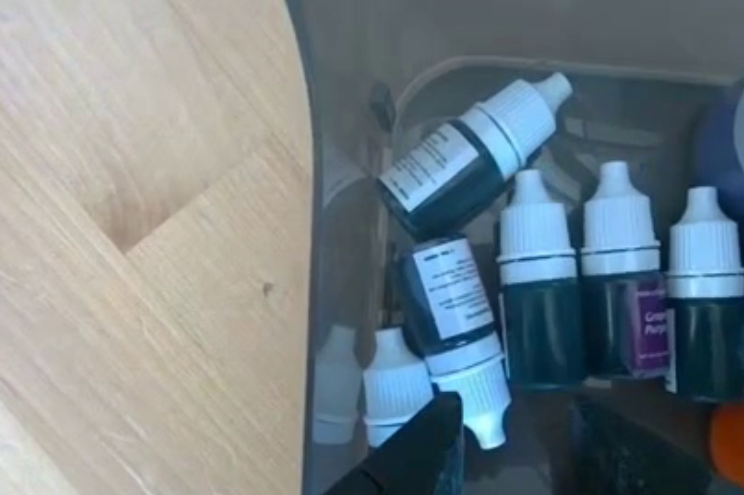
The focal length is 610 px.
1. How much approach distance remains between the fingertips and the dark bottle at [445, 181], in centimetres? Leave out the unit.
3.4
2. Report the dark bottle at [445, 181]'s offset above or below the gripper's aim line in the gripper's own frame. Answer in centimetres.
3.9 up
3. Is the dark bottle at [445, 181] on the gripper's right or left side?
left
